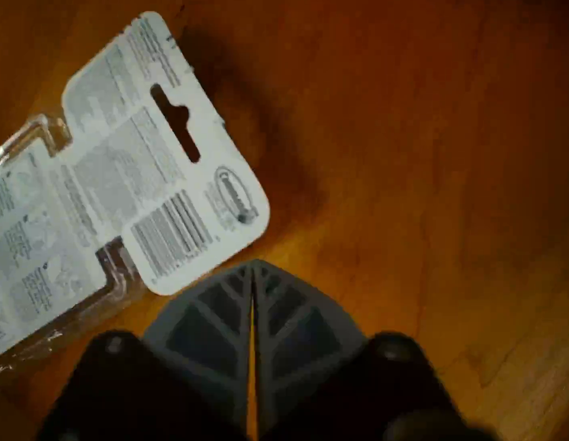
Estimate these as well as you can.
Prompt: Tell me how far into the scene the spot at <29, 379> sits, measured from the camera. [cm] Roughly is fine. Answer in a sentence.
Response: Seen from the camera, the spot at <29, 379> lies at a depth of 19 cm.

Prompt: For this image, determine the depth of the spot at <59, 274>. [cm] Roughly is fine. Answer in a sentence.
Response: The spot at <59, 274> sits 15 cm from the camera.

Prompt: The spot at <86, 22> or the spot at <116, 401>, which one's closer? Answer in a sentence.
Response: Comparing the spot at <116, 401> and the spot at <86, 22>, the smaller distance from the camera belongs to the spot at <116, 401>.

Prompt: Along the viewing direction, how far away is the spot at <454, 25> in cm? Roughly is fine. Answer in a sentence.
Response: The distance between the lens and the spot at <454, 25> is 14 cm.

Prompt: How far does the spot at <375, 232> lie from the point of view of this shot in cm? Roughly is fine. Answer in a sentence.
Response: The spot at <375, 232> appears at a camera distance of 15 cm.

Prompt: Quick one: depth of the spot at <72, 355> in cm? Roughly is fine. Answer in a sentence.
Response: Measured from the camera, the spot at <72, 355> is 18 cm away.

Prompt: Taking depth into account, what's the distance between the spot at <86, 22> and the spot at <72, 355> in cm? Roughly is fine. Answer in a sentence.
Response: Taking depth into account, the spot at <86, 22> and the spot at <72, 355> are 17 cm apart.

